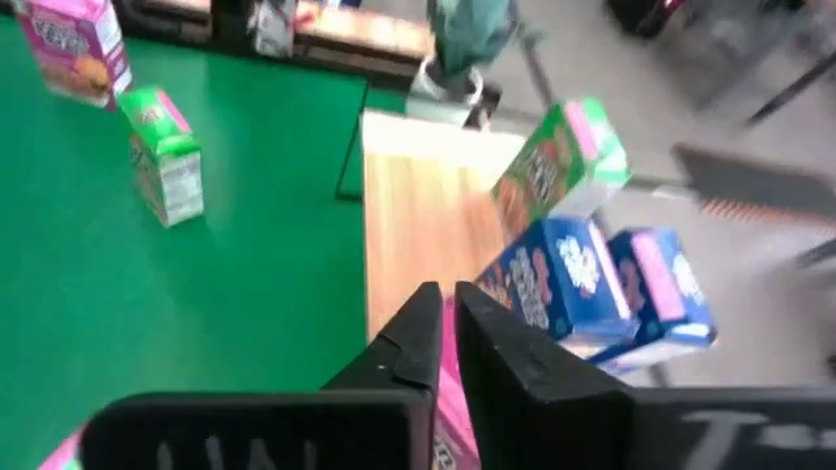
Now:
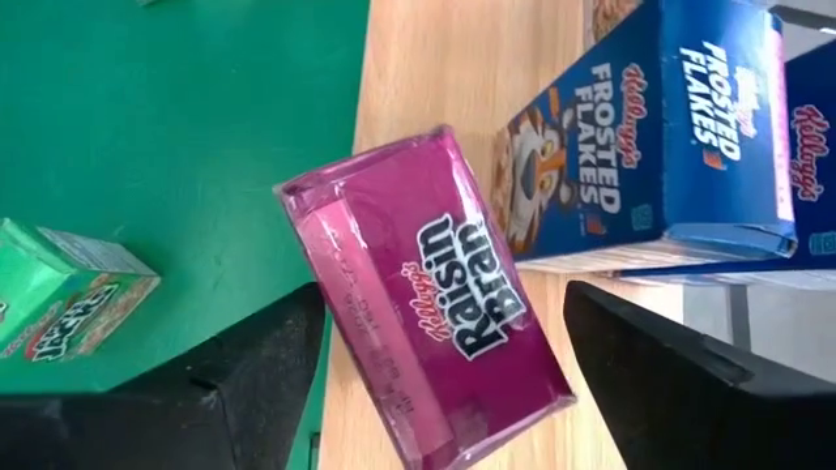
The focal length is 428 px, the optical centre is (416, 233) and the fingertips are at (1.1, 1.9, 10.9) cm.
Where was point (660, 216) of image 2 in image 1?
[568, 324]
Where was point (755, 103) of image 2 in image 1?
[596, 266]
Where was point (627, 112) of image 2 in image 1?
[540, 275]
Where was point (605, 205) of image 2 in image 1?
[540, 324]
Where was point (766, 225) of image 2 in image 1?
[617, 321]
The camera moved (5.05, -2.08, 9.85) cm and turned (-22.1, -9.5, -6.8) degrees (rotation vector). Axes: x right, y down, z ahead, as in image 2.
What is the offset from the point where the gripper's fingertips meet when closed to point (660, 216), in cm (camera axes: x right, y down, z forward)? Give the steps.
In image 1: (568, 324)
Lens distortion: small, but the parallax is too slight for a reliable depth
Depth by eye ≈ 10.9 cm
Right of the camera = (x − centre x) × depth ÷ focal length = (660 − 416) × 10.9 ÷ 428 = 6.2 cm
Down from the camera = (y − centre y) × depth ÷ focal length = (216 − 233) × 10.9 ÷ 428 = -0.4 cm
Offset = (right, down, depth) − fingertips = (6.2, -0.4, 10.9) − (1.1, 1.9, 10.9) = (5.1, -2.3, 0.0) cm
If I closed now, would that point be between the fingertips? no
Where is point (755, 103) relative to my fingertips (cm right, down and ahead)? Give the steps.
In image 1: (596, 266)
Lens distortion: small
Corrected for the turn = (596, 266) rotated by (22.1, 9.5, 6.8) degrees = (701, 121)
Disparity in x = 701 − 755 = -54 px
Pixels from centre = 701 − 416 = 285 px
Depth = (focal length × move right − pixels from centre × move ahead) ÷ disparity = (428 × 5.05 − 285 × 9.85) ÷ (-54) = (2161.4 − 2807.25) ÷ (-54) = -645.85 ÷ (-54) = 12.0 cm
Right of the camera ≈ 9.7 cm
Down from the camera ≈ -3.7 cm
Offset = (right, down, depth) − fingertips = (9.7, -3.7, 12.0) − (1.1, 1.9, 10.9) = (8.6, -5.6, 1.1) cm
If I closed now, would that point be between the fingertips? no
